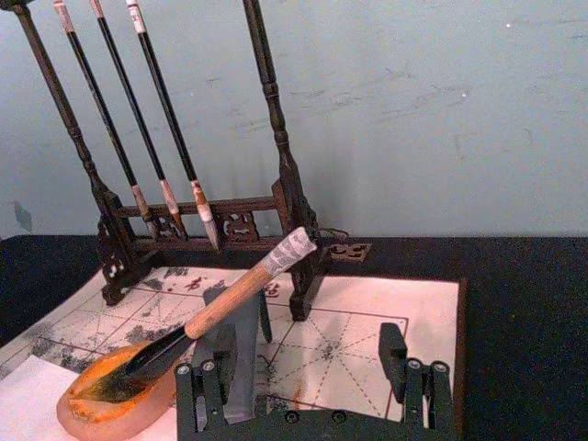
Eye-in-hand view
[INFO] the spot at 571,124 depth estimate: 12.6 inches
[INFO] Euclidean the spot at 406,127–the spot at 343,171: 3.5 inches
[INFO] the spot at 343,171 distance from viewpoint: 16.9 inches
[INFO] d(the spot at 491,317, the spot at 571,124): 7.4 inches
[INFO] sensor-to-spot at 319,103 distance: 15.8 inches
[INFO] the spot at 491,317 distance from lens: 11.4 inches
